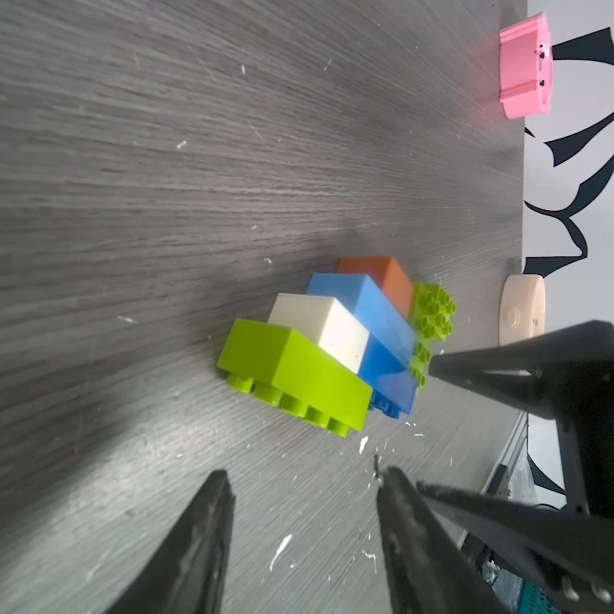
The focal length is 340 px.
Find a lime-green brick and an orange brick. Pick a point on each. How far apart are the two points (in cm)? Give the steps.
Lime-green brick: at (278, 367), depth ≈ 10.6 cm
Orange brick: at (380, 267), depth ≈ 16.2 cm
Offset in the image plane ≈ 5.6 cm
Depth offset = 16.2 - 10.6 = 5.6 cm
Total distance = sqrt(offset in the image plane^2 + depth offset^2) = sqrt(5.6^2 + 5.6^2) = 7.9 cm
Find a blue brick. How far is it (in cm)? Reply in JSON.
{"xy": [357, 290], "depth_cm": 13.9}
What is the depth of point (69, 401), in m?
0.094
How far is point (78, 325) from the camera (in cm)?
9.4
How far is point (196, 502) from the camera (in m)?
0.079
